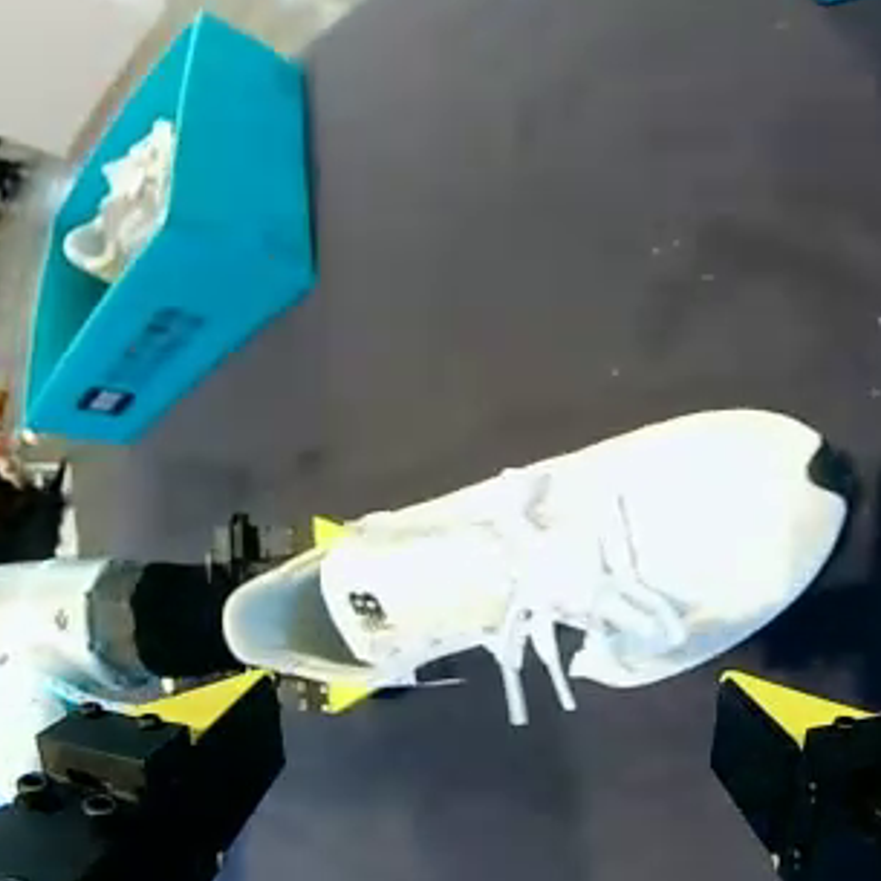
1. Would a gripper moving from the thin tongue to the shoe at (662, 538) need to go rightward in the frame?
a: yes
b: no
a: yes
2. If the shoe is handed over to where the thin tongue sits, which way does it travel in the image, left or right?
a: left
b: right
a: left
